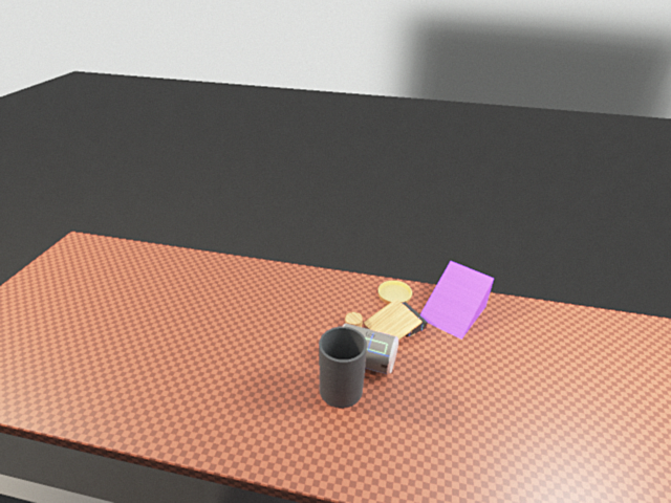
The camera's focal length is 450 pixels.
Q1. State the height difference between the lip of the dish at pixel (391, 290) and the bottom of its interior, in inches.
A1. 0.4

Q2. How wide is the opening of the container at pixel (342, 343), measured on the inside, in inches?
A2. 2.9

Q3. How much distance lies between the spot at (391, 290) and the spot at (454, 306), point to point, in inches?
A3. 6.1

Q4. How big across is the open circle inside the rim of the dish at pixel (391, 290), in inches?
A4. 2.9

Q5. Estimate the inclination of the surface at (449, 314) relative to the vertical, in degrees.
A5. 58

